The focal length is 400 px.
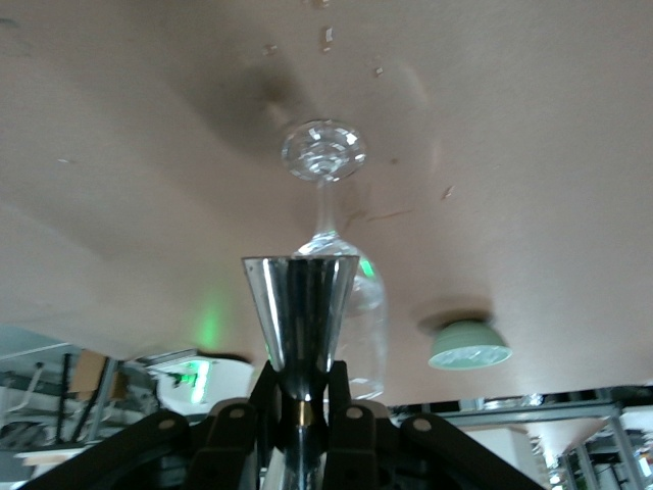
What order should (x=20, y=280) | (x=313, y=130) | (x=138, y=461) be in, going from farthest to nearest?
1. (x=20, y=280)
2. (x=313, y=130)
3. (x=138, y=461)

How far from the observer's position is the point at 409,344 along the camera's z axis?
30.62 inches

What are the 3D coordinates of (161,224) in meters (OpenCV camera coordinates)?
(-0.178, -0.027, 0.417)

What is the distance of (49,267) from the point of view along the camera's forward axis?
489 millimetres

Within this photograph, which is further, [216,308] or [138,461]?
[216,308]

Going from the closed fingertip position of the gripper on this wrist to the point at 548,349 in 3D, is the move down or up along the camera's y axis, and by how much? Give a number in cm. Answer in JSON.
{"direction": "down", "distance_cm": 14.9}

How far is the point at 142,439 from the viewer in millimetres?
104

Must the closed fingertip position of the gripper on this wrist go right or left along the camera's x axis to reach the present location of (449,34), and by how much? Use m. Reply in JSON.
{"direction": "right", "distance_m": 0.086}

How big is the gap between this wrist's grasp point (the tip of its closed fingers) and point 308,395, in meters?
0.034

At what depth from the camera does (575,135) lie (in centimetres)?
32.2

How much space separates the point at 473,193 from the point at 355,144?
0.448ft

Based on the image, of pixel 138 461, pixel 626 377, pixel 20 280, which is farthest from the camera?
pixel 626 377

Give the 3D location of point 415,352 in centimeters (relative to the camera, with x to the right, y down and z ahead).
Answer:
(18.0, 21.6, 82.5)

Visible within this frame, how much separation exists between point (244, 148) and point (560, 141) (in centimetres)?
26.5

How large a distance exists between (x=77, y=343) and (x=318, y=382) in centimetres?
78.0

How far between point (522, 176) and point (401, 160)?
0.118 meters

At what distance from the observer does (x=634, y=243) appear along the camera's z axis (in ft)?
1.534

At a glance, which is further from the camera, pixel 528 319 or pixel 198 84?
pixel 528 319

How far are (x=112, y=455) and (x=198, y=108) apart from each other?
25.5 cm

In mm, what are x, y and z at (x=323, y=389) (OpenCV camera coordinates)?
(-2, 49, 137)

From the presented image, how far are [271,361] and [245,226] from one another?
301mm

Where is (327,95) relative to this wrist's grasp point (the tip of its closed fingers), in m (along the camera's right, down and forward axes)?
(0.008, -0.174, 0.122)

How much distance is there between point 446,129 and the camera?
316 mm

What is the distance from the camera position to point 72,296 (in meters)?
0.563

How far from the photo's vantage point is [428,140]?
325 mm

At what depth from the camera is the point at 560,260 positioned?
50.1 cm

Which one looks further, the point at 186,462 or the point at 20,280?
the point at 20,280
